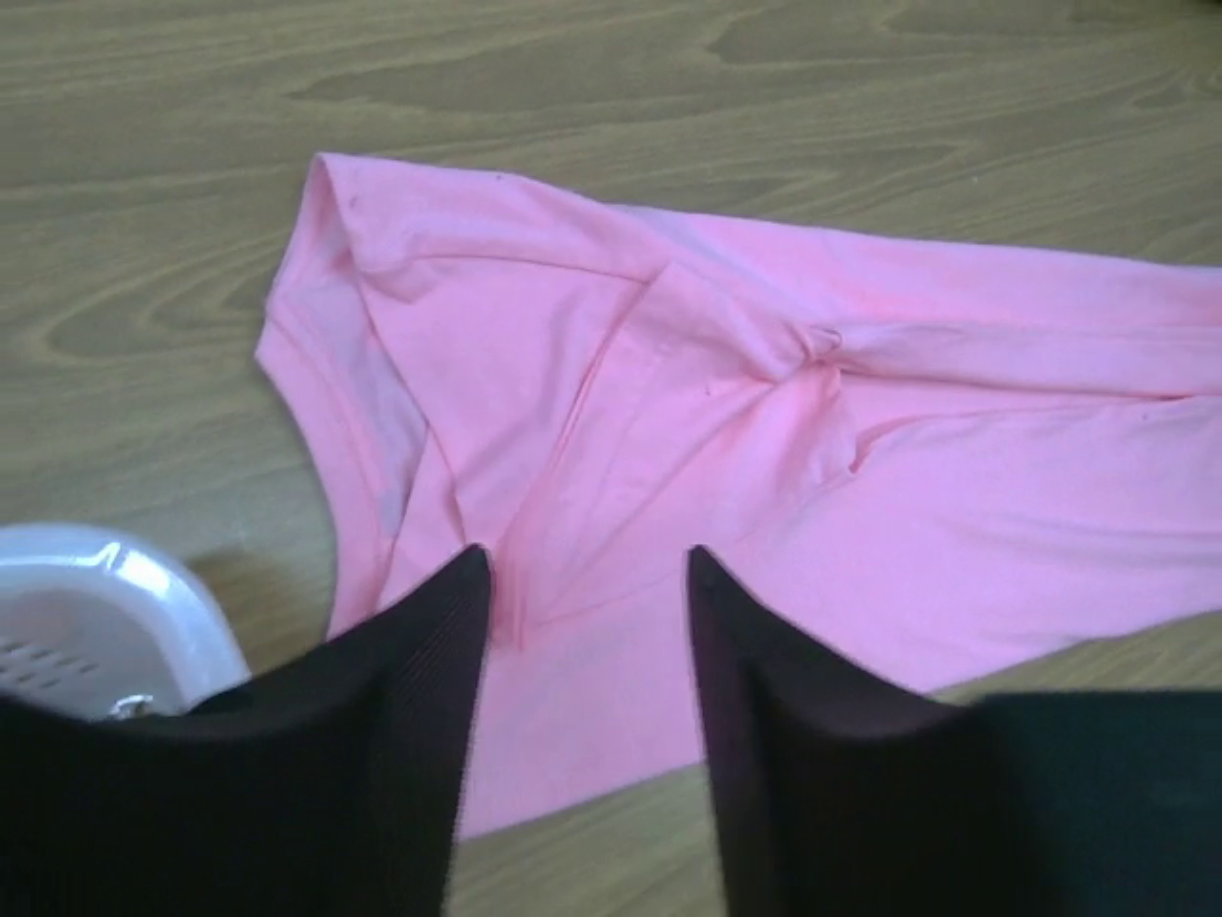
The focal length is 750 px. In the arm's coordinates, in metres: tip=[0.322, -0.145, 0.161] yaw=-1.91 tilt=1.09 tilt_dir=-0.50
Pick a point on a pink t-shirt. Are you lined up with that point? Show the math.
Pink t-shirt: pixel (948, 449)
Spot straight below the gripper: (486, 586)
Offset right in the image ≈ 0.217 m
Offset up in the image ≈ 0.066 m
Image right, in the arm's axes = (cos(yaw), sin(yaw)) = (cos(-1.91), sin(-1.91)) = (-0.333, -0.943)
Image up, in the arm's axes = (-sin(yaw), cos(yaw)) = (0.943, -0.333)
Move = offset right * image right + offset up * image up = 0.217 * (-0.333, -0.943) + 0.066 * (0.943, -0.333) = (-0.010, -0.227) m
Goal = tip + move = (0.322, -0.145) + (-0.010, -0.227) = (0.312, -0.372) m
Length of the move = sqrt((-0.010)^2 + (-0.227)^2) = 0.227 m
Lined up (within 0.02 m)? 0.227 >= 0.02, so no
